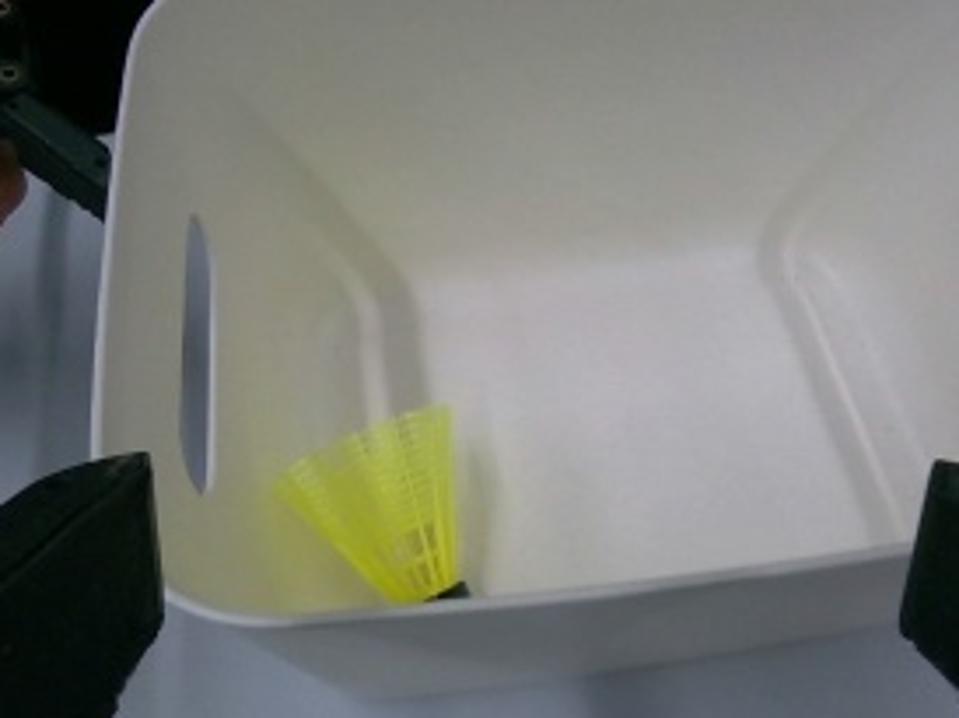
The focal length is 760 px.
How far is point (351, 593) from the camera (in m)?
0.25
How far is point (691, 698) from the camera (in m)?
0.26
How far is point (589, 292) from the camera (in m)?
0.33
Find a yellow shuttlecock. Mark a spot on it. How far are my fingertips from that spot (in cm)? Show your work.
Where the fingertips would meet: at (513, 464), depth ≈ 11.2 cm
Yellow shuttlecock: at (369, 488), depth ≈ 24.4 cm
Forward = object depth − fingertip depth = 24.4 − 11.2 = 13.2 cm
Right of the fingertips ≈ -3.6 cm
Down from the fingertips ≈ 1.5 cm
Total distance = √(forward² + right² + down²) = √(13.2² + (-3.6)² + 1.5²) = 13.8 cm
